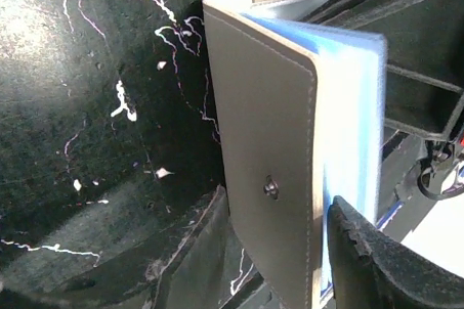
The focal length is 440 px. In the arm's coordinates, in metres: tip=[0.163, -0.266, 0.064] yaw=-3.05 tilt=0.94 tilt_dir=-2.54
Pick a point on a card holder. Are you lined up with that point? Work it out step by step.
Card holder: pixel (269, 134)
Going straight down, the gripper lands at: (273, 201)
Error right in the picture ≈ 0.006 m
Error up in the picture ≈ 0.022 m
Picture right, in the arm's axes = (cos(yaw), sin(yaw)) = (cos(-3.05), sin(-3.05)) = (-0.996, -0.091)
Picture up, in the arm's axes = (-sin(yaw), cos(yaw)) = (0.091, -0.996)
Move = error right · picture right + error up · picture up = 0.006 · (-0.996, -0.091) + 0.022 · (0.091, -0.996) = (-0.004, -0.022) m
Target = tip + move = (0.163, -0.266) + (-0.004, -0.022) = (0.159, -0.288) m
Distance to move = √((-0.004)² + (-0.022)²) = 0.022 m
Lined up (within 0.02 m)? 0.022 ≥ 0.02, so no
